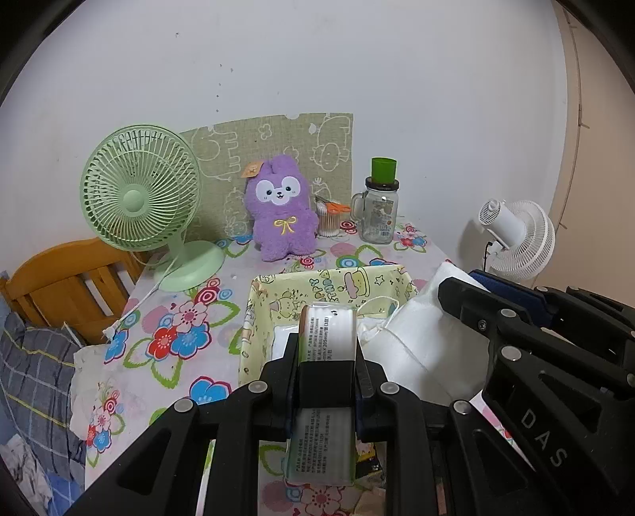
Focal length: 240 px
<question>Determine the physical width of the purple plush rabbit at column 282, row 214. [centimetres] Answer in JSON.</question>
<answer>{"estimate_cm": 12.1}</answer>
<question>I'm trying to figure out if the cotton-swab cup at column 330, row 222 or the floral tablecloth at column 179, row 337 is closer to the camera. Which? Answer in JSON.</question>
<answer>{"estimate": "floral tablecloth"}</answer>
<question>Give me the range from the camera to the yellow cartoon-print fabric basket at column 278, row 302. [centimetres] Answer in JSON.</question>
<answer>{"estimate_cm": 31.3}</answer>
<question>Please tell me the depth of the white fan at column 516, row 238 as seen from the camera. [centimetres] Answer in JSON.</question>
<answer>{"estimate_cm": 55.9}</answer>
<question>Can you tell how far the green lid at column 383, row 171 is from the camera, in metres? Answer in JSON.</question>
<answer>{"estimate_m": 0.439}</answer>
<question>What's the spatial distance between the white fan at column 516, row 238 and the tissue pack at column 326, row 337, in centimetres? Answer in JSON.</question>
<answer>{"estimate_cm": 76.9}</answer>
